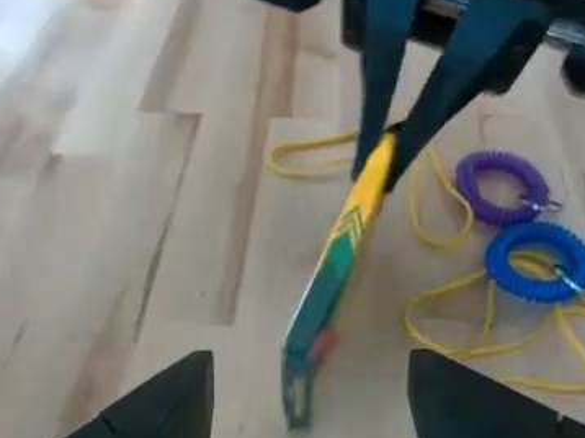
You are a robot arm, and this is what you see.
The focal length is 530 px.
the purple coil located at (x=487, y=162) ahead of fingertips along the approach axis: 20.3 cm
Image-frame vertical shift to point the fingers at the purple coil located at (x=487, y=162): Up
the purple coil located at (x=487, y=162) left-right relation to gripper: Right
